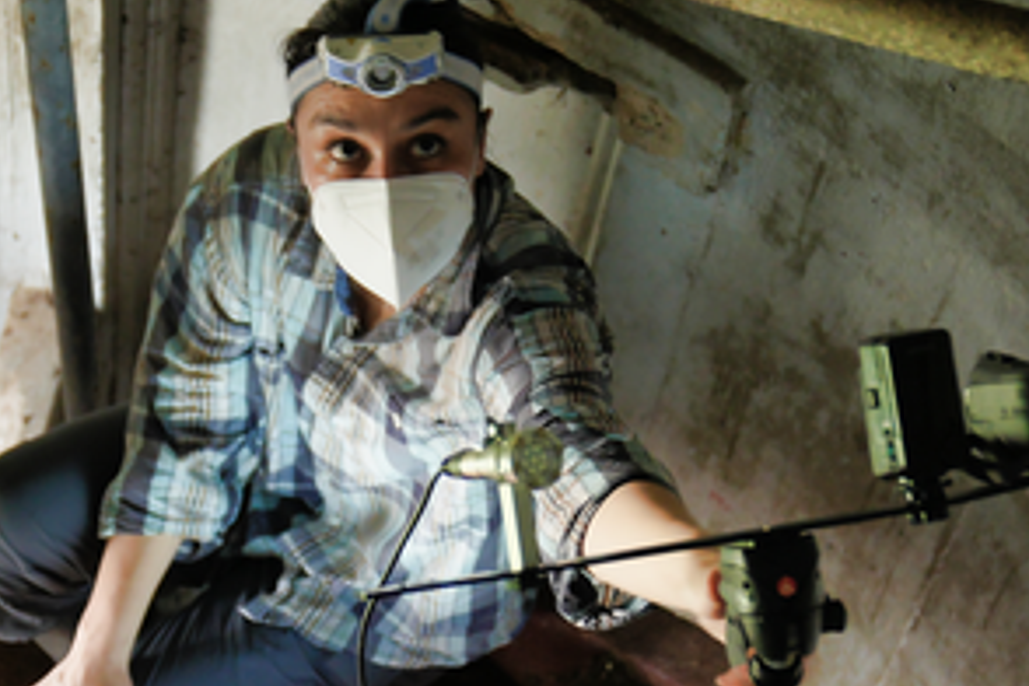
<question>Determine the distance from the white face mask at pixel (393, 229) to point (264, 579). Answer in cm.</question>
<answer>43.0 centimeters</answer>
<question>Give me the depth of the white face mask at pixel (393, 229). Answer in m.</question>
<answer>1.422 meters</answer>
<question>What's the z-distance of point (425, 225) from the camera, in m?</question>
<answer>1.429 meters</answer>
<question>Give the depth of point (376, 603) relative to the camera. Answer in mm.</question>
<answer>1615 millimeters</answer>
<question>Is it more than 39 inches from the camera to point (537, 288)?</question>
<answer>yes</answer>
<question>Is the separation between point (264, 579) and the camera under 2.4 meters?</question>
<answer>yes</answer>
